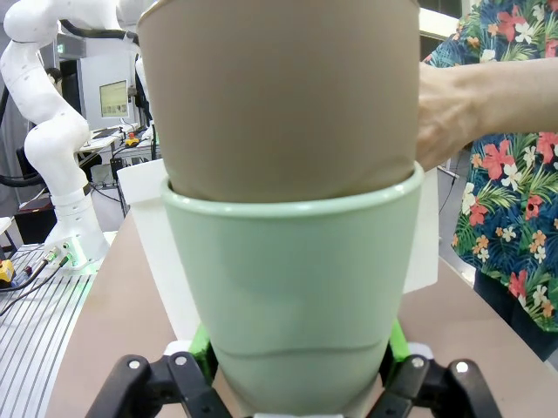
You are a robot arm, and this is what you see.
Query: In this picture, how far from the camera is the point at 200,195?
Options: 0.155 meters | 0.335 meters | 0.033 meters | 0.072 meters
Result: 0.072 meters
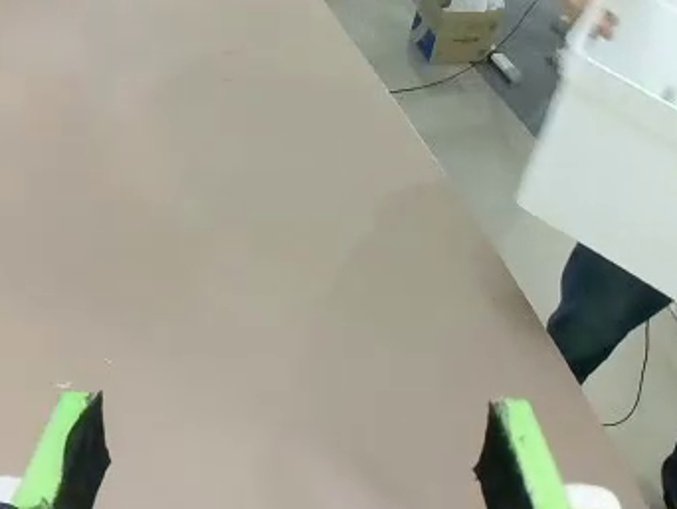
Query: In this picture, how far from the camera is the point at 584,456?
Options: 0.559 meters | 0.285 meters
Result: 0.559 meters
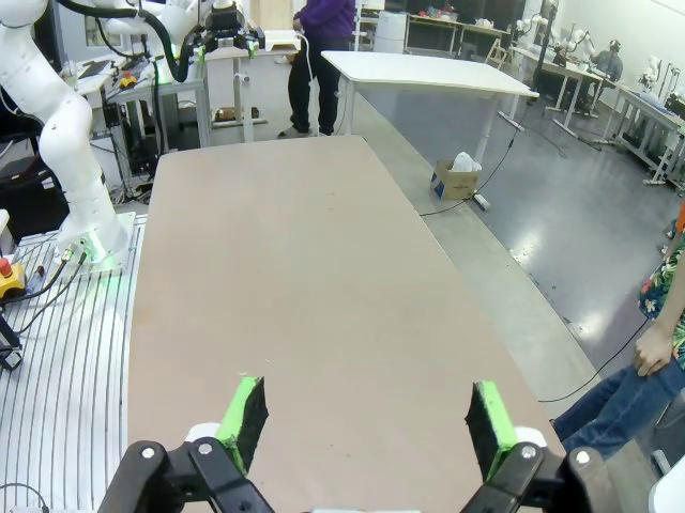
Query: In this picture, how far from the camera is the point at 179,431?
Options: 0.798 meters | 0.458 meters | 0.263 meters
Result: 0.458 meters
